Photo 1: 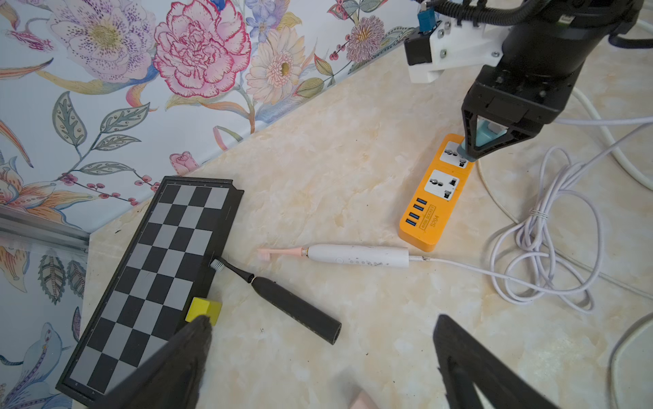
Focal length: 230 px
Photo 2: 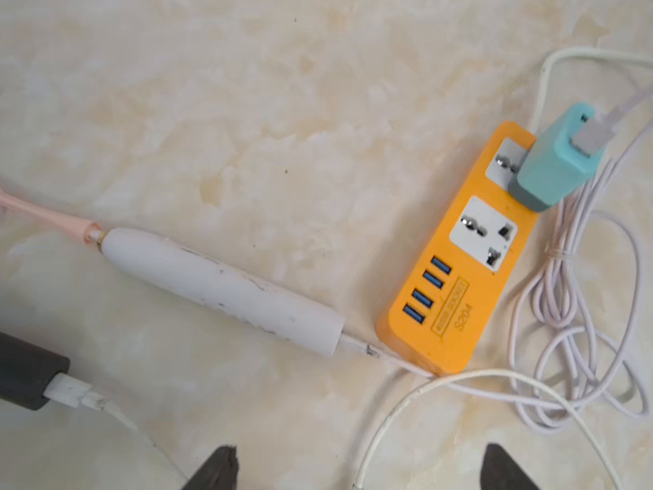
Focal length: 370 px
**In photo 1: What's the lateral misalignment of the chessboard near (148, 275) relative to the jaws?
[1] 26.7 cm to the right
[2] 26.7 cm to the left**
[2] 26.7 cm to the left

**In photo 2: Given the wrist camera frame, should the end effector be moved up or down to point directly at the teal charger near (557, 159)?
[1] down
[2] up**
[2] up

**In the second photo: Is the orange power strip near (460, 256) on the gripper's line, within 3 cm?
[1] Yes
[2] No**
[2] No

